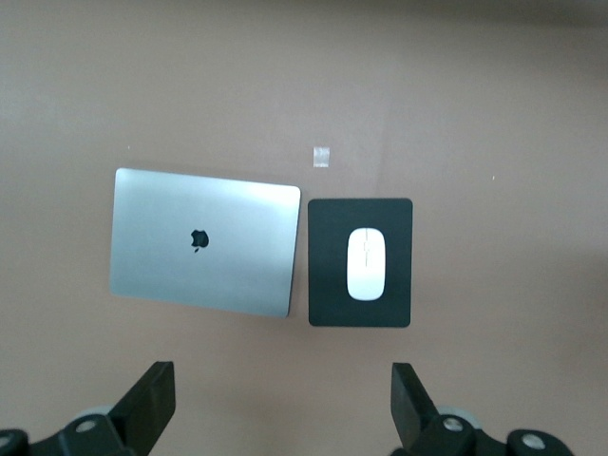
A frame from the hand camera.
**Question:** If the photo were rotated 360 degrees, which side would the silver laptop end up on, left or right?
**Answer:** left

**Question:** If the photo were rotated 180 degrees, which side of the silver laptop would the white mouse be on, left or right?
**Answer:** left

**Question:** If a lid made to fit the white mouse were put over the silver laptop, would it be too small?
**Answer:** yes

